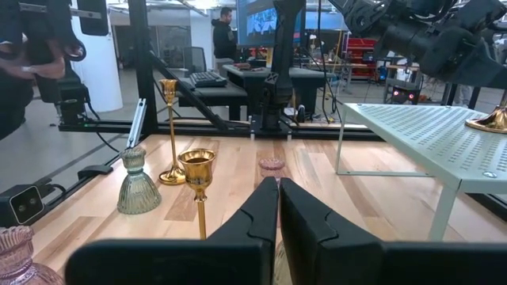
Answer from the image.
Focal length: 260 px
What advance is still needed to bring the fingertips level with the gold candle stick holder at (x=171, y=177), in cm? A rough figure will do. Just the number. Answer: 35
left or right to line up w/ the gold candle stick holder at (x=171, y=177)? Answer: left
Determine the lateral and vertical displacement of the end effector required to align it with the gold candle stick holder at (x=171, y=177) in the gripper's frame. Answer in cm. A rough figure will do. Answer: left 17, down 18
